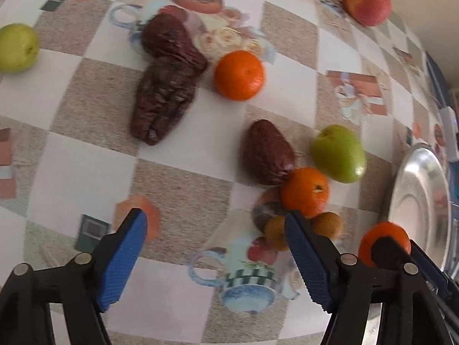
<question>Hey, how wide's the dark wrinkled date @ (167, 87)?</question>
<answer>about 0.031m</answer>
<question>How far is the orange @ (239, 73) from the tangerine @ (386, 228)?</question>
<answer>about 0.135m</answer>
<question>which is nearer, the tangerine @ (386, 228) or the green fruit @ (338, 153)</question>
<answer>the tangerine</answer>
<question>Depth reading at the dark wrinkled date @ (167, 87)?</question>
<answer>about 0.124m</answer>
